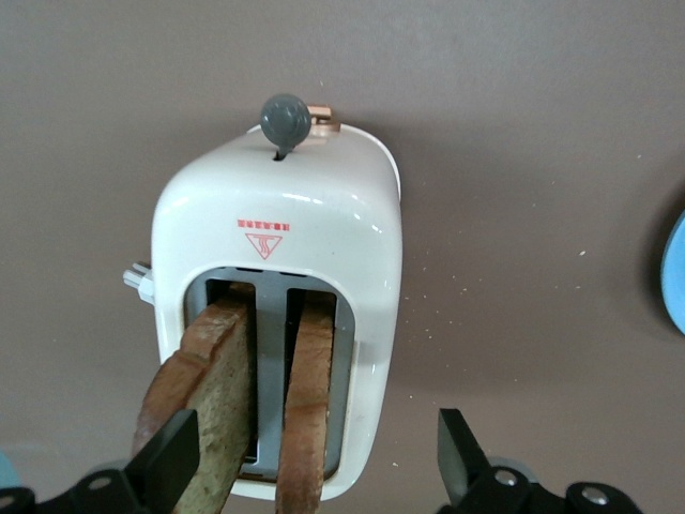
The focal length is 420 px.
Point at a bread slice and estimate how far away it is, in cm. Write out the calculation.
Pixel: (303, 441)
Edge pixels: (286, 401), (327, 406)
Size in pixels = sqrt((327 - 286)**2 + (406 - 401)**2) = 41 px
True size ~ 1.7 cm
Distance = focal length * true size / size in pixels = 420 * 1.7 / 41 = 17.4 cm
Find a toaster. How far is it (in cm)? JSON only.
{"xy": [303, 220], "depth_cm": 18.6}
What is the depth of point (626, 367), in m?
0.40
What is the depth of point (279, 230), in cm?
18.9
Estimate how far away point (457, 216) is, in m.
0.35
